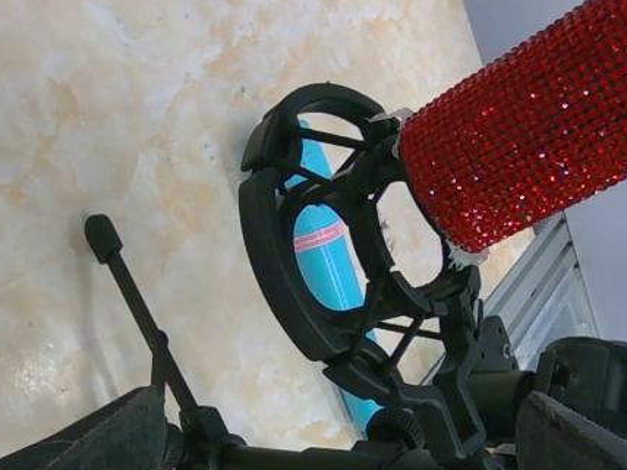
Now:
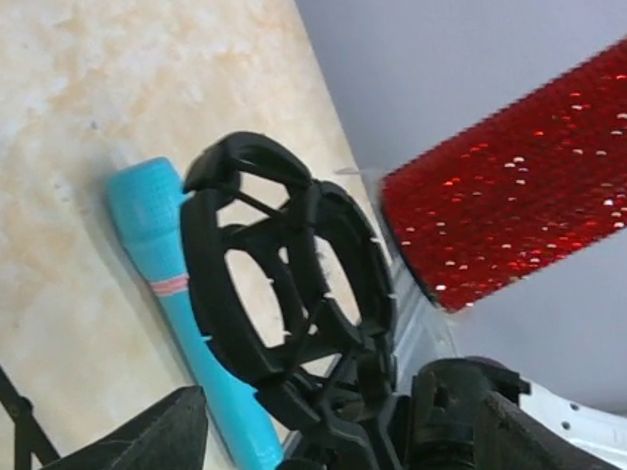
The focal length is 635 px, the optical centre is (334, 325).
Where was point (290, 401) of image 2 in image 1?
moved
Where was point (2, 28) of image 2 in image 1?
out of view
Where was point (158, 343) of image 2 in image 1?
hidden
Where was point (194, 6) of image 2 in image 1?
out of view
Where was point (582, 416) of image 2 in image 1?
out of view
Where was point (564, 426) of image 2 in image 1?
out of view
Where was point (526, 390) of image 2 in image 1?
out of view
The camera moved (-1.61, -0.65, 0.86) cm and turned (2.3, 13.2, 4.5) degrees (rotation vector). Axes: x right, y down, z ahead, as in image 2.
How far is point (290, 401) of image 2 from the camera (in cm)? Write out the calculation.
In image 1: it moved, so can't triangulate
Depth ≈ 15.7 cm
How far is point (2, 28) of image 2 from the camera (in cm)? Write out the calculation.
In image 1: out of view, so can't triangulate
Depth ≈ 31.0 cm
